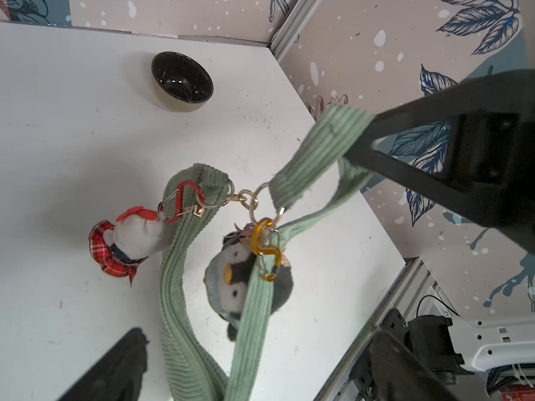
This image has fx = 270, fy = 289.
Distance from the fingertips to the red carabiner located at (183, 199): 0.151m.
